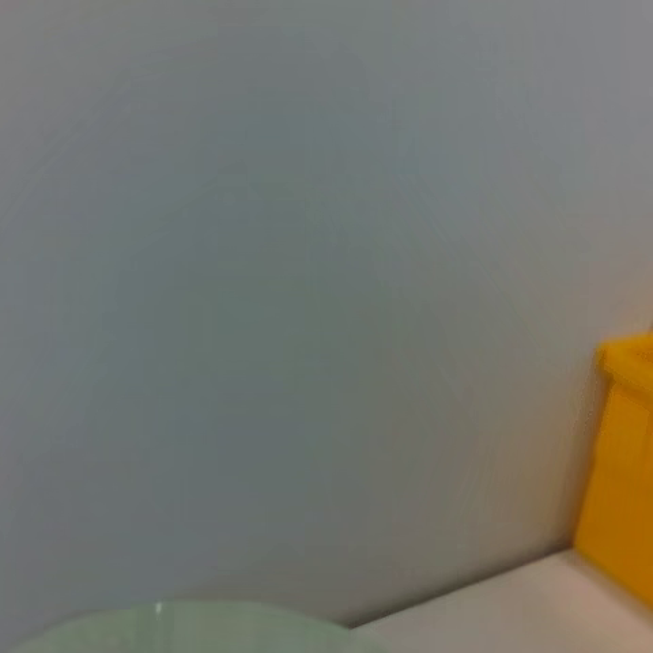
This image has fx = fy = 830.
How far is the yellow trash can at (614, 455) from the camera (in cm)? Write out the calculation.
True size ≈ 12.3 cm
Opposite edges: (614, 342), (614, 577)
Apparent size = 577 − 342 = 235 px
Depth = focal length × true size ÷ apparent size = 830 × 12.3 ÷ 235 = 43.4 cm
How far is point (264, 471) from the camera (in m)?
0.34
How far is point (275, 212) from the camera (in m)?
0.29
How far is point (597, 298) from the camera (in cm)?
39.0
